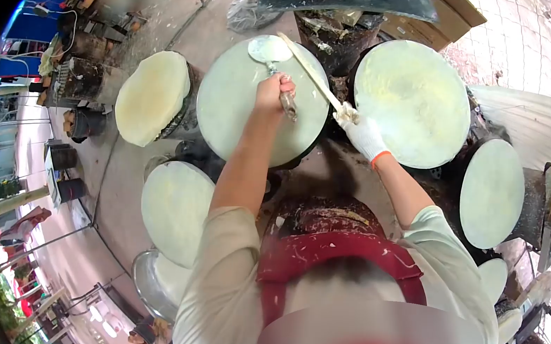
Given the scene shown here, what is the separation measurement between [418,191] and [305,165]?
0.96 m

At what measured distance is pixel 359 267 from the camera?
251 mm

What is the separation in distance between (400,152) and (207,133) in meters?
0.55

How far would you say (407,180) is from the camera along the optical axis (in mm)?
375

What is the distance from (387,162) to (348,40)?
21.34 inches

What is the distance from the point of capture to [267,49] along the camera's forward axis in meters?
0.53

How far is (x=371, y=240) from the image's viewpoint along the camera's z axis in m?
0.29

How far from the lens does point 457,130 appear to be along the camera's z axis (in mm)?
469

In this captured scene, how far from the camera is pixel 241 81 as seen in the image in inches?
22.29

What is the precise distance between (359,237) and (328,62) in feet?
2.88

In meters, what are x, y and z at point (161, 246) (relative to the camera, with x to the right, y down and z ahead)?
(-0.423, 0.261, 0.679)

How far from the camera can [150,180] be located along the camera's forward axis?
2.168ft

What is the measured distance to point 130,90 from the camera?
0.67m

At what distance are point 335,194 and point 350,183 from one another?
0.384 ft

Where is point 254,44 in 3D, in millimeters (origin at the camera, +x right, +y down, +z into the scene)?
(-63, -359, 527)

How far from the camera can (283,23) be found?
4.171 ft

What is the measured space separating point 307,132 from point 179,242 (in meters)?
0.54

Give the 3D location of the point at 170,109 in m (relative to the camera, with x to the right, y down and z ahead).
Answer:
(-0.346, -0.212, 0.632)
